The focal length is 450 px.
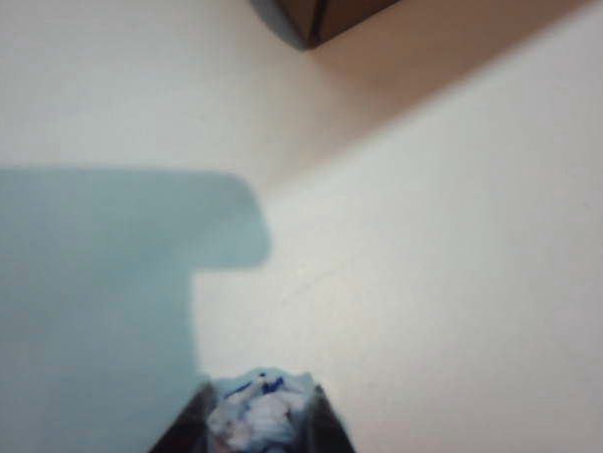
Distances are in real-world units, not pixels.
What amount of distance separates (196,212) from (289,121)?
0.03 m

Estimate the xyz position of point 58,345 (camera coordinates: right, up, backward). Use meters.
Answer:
(-0.056, -0.027, -0.105)

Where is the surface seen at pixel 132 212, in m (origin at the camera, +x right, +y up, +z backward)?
(-0.041, 0.004, -0.110)

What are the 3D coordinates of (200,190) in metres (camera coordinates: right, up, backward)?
(-0.025, 0.009, -0.113)

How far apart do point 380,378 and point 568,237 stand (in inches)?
2.59

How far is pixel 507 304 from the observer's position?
4.78 inches

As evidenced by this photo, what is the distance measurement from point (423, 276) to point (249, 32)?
7.9 cm

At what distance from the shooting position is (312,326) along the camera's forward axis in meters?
0.11

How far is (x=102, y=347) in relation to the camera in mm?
107

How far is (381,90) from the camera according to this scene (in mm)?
122

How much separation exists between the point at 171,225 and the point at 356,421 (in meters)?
0.07

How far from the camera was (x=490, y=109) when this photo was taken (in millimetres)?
126

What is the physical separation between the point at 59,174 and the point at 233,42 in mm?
54

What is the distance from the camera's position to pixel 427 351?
0.384ft

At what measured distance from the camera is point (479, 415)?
117mm

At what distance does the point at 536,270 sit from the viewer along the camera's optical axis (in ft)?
0.41

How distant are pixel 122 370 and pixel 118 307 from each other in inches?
0.57

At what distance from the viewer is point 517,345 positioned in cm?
12.1
